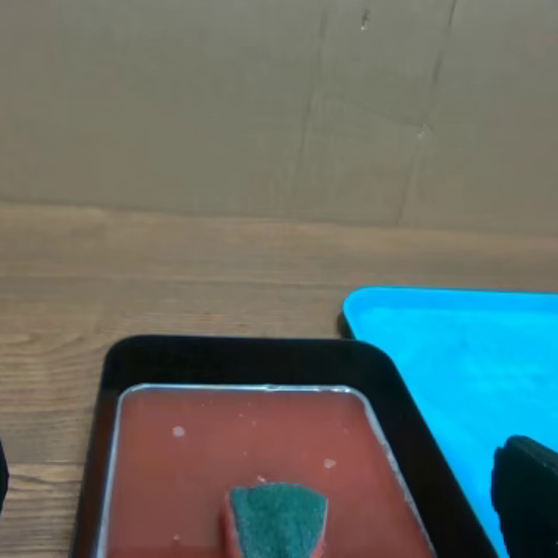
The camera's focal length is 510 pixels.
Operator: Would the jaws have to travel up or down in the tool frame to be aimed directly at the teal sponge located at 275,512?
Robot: down
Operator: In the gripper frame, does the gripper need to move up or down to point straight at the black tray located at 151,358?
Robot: down
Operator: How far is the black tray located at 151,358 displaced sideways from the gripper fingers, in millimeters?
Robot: left: 66
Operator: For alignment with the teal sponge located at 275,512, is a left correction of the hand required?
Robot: No.
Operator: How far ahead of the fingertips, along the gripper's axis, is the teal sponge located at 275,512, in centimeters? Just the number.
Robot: 9.8
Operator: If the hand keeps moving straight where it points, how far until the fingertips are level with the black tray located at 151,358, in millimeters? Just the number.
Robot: 206
